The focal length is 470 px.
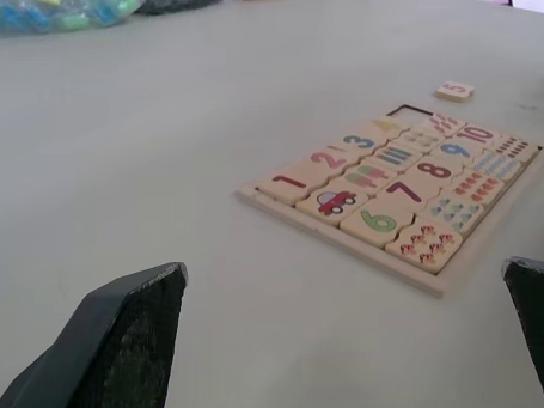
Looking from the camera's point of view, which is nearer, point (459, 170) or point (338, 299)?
point (338, 299)

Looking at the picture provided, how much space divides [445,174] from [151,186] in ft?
0.580

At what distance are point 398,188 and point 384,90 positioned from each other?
0.176 metres

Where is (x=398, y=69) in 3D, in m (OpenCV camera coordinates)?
(0.126, -0.133, 0.469)

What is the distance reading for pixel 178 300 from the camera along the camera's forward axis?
0.315 ft

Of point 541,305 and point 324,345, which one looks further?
point 324,345

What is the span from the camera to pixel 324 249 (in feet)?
0.742

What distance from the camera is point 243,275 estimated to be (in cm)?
20.9

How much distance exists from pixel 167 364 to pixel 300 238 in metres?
0.148

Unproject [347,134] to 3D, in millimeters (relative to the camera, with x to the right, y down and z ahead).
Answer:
(53, -48, 331)

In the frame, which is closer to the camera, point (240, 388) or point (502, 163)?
point (240, 388)

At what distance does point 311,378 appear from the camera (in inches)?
6.50

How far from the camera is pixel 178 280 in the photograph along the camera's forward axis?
97 mm

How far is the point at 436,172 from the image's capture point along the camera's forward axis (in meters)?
0.290

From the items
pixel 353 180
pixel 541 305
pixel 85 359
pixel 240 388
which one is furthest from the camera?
pixel 353 180

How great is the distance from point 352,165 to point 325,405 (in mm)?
168

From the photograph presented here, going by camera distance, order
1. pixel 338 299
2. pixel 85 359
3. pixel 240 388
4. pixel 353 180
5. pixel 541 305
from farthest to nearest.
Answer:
pixel 353 180
pixel 338 299
pixel 240 388
pixel 541 305
pixel 85 359

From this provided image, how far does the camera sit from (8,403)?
0.058 meters

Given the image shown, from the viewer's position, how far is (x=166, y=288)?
9.0 cm

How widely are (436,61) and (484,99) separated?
0.339 feet

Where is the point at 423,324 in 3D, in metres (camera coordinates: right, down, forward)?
(0.062, 0.050, 0.188)

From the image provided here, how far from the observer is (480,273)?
0.707ft
